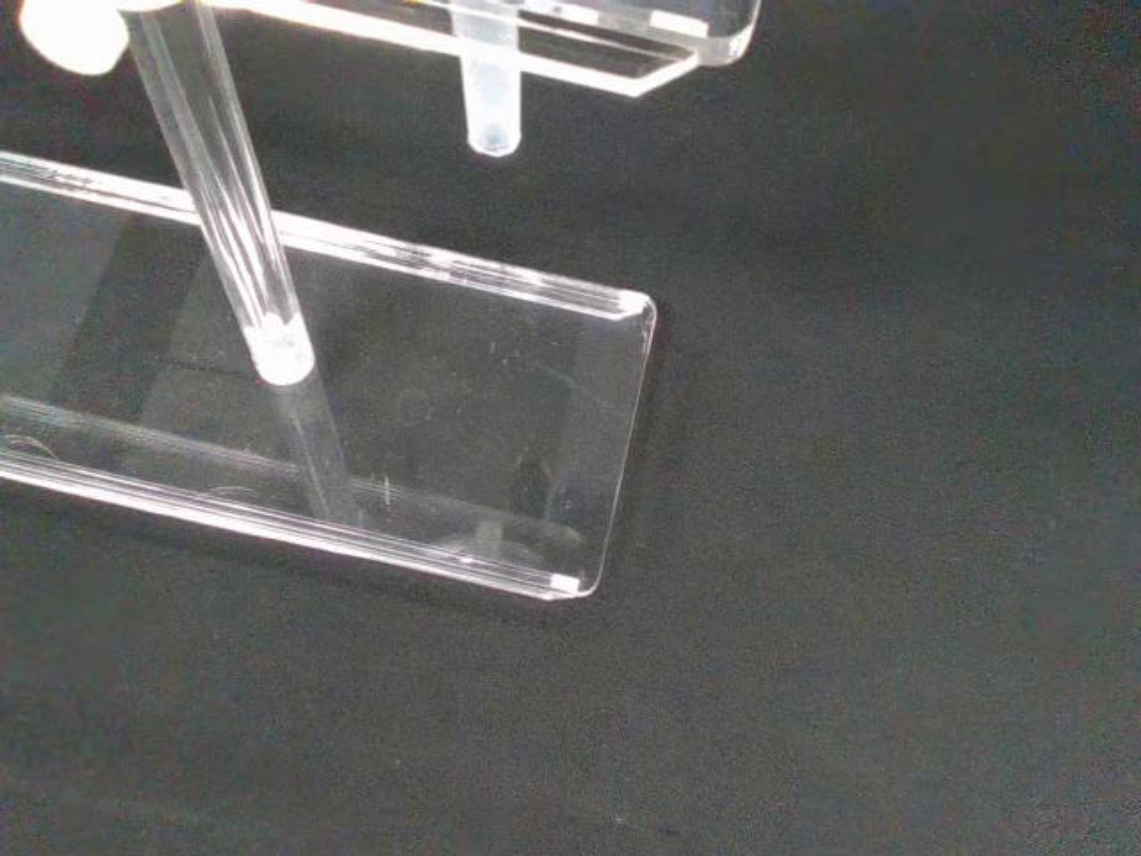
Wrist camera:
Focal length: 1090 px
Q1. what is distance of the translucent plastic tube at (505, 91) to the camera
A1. 7.6 inches.

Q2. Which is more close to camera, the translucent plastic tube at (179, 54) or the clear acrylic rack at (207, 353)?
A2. The translucent plastic tube.

